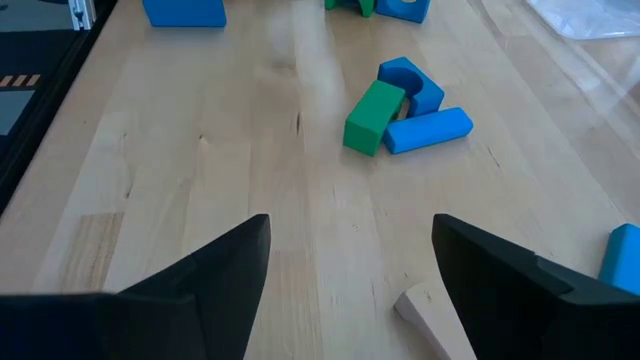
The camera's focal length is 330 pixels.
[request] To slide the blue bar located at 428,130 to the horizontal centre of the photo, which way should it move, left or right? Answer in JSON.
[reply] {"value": "left"}
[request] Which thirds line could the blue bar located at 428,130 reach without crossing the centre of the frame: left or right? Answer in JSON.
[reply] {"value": "right"}
